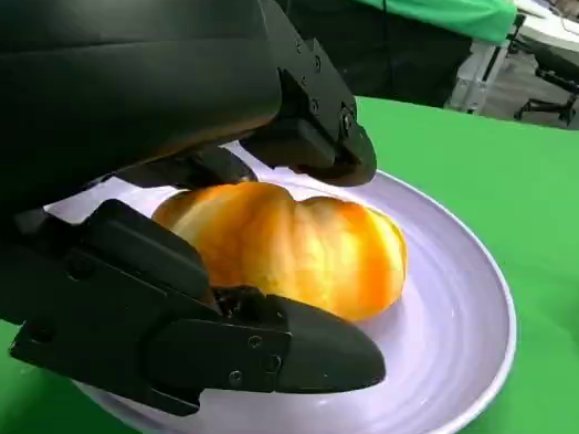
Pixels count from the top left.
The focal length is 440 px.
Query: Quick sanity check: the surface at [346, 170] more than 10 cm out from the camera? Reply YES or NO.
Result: YES.
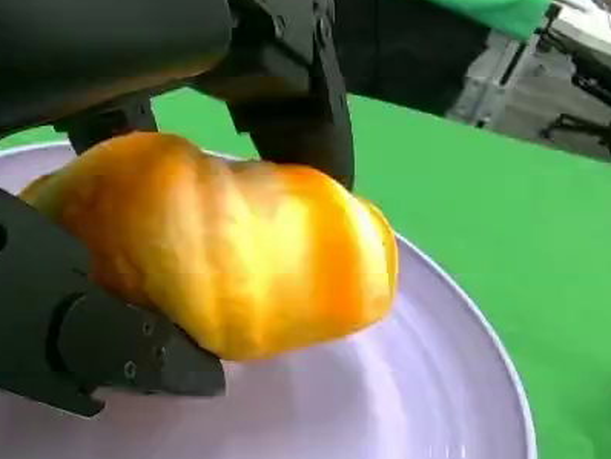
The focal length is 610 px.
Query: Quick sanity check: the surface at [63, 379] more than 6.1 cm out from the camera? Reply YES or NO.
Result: YES.
